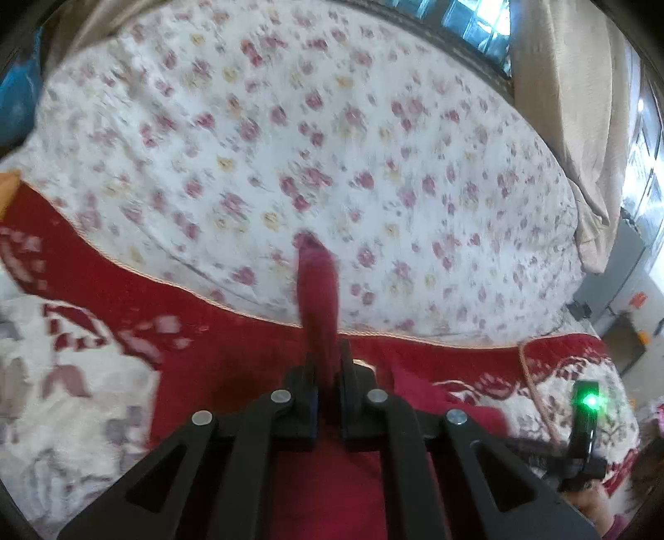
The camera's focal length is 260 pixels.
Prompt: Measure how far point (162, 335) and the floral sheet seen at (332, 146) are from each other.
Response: A straight line from point (162, 335) to the floral sheet seen at (332, 146) would be 32.3 cm long.

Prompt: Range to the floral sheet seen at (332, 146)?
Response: In this image, the depth of the floral sheet seen at (332, 146) is roughly 32.3 cm.

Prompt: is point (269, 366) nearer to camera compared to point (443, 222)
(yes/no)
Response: Yes.

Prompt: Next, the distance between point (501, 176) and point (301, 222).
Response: The direct distance between point (501, 176) and point (301, 222) works out to 40.9 cm.

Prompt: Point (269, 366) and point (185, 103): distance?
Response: The vector from point (269, 366) to point (185, 103) has a length of 38.7 cm.

